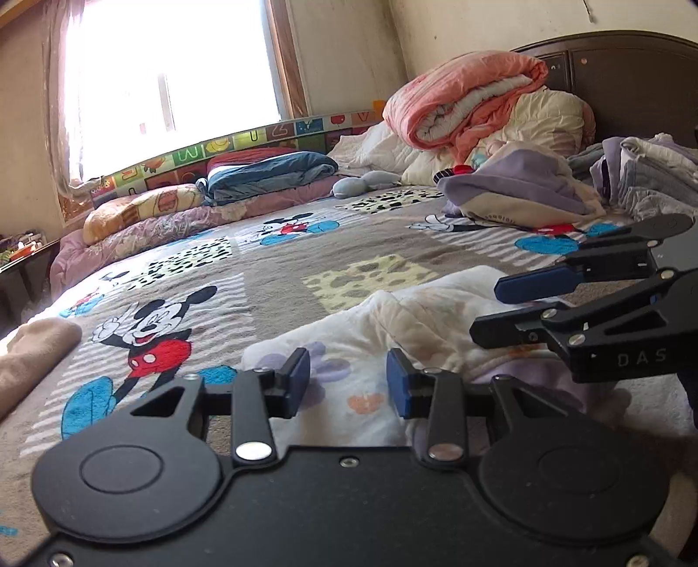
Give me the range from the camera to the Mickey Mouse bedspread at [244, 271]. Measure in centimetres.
The camera is 52.4cm from the Mickey Mouse bedspread at [244, 271].

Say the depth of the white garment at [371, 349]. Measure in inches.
About 6.3in.

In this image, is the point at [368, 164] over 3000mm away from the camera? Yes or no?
No.

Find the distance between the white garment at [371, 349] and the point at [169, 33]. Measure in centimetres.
roughly 217.0cm

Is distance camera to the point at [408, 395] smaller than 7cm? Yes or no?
No.

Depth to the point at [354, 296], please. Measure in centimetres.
Roughly 37.0cm.

